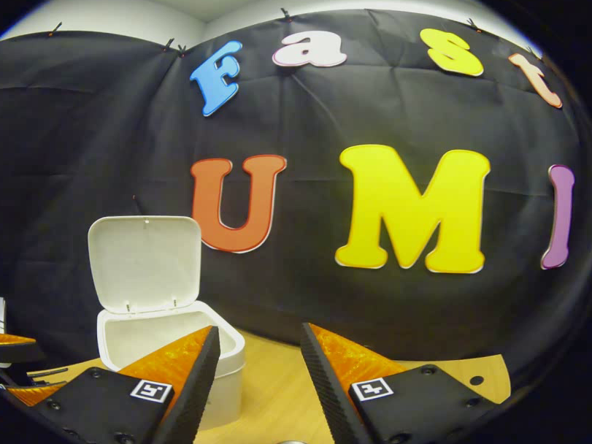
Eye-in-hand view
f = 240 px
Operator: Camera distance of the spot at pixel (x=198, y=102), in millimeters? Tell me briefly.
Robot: Roughly 636 mm.
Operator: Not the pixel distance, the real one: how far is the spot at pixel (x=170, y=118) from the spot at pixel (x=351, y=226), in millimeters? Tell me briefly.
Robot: About 725 mm apart.
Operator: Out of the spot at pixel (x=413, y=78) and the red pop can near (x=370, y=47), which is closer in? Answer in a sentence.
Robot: I don't see any red pop can in this image.
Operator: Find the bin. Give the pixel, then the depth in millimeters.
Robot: (x=223, y=385), 242 mm
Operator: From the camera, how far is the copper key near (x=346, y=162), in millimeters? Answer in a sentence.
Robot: This photo doesn't show any copper key.
